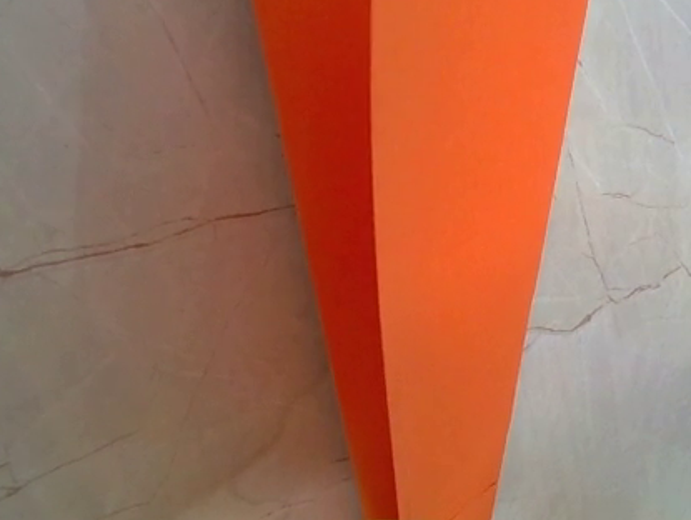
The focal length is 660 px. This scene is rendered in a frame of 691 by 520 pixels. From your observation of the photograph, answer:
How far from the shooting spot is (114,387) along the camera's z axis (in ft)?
0.310

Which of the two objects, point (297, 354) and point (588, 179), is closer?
point (297, 354)

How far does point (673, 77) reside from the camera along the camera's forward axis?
0.538ft

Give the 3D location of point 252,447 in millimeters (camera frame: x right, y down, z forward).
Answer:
(-15, 31, 109)

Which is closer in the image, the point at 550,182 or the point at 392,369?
the point at 392,369

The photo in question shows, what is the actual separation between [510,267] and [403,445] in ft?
0.144

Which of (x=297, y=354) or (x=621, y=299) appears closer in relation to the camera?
(x=297, y=354)

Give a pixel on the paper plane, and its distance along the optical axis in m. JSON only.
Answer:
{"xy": [457, 209], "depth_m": 0.122}

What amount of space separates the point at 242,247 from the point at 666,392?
14.8 cm

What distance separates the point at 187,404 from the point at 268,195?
0.034m

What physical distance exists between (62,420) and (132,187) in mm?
33

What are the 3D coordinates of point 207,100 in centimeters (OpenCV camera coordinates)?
(-1.9, -2.2, 9.7)

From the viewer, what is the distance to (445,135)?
116 mm

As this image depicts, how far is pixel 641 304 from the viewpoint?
0.172 metres

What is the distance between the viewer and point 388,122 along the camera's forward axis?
107 millimetres

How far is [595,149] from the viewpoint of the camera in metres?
0.150

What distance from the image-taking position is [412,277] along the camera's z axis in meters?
0.116

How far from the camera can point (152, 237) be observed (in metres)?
0.095
